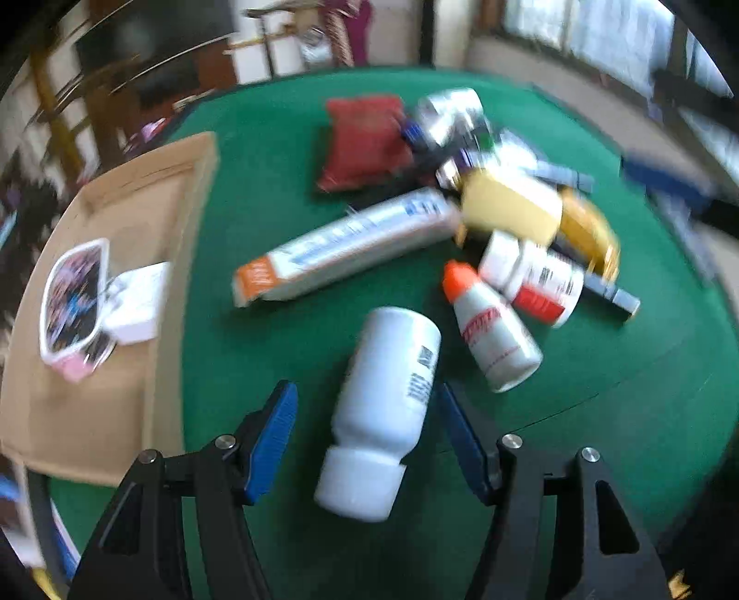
What's the camera depth reading for the white bottle at [388, 396]?
0.096 metres
What's the camera depth reading for point [297, 522]?
0.101 metres
What's the camera depth reading for the green table at [276, 153]?
0.249 metres
What's the camera depth reading for point [270, 469]?
0.077 metres
